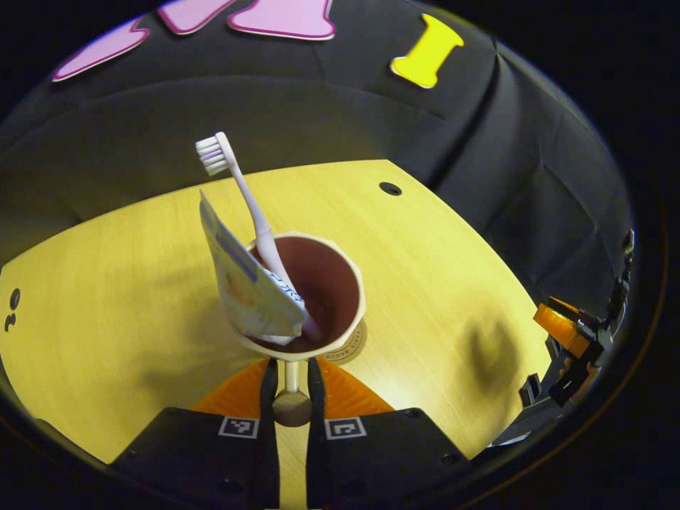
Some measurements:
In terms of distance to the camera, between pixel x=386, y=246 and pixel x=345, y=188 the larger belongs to pixel x=345, y=188.
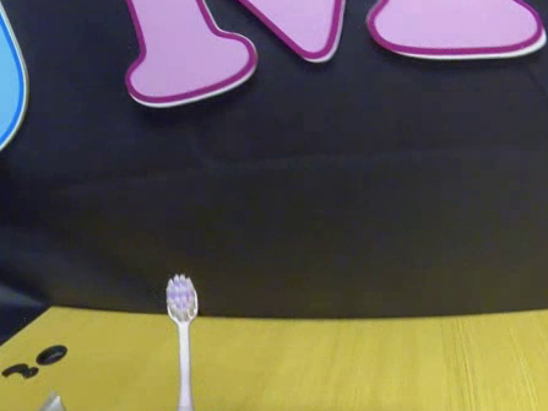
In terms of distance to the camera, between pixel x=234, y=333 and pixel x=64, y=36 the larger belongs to pixel x=234, y=333.
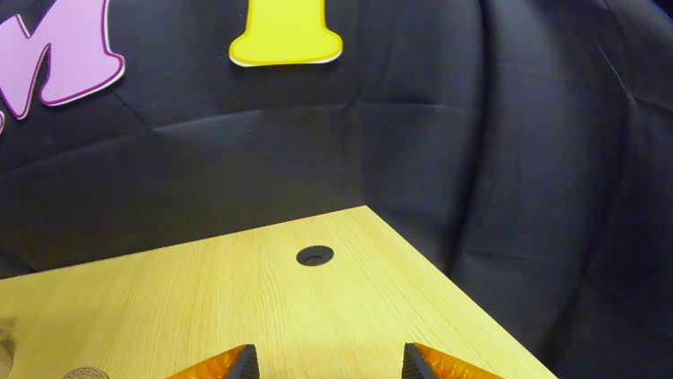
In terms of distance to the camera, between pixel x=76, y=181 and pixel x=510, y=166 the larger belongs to pixel x=510, y=166.
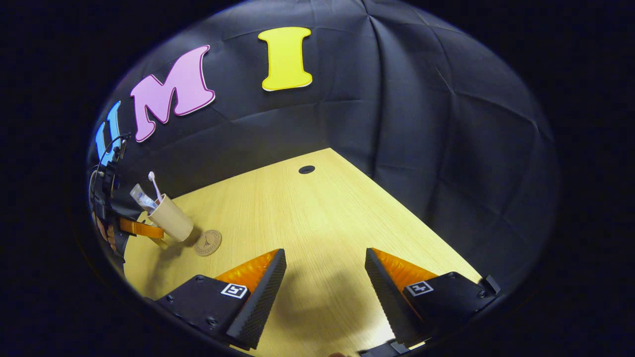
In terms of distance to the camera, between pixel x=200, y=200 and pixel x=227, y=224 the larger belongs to pixel x=200, y=200.
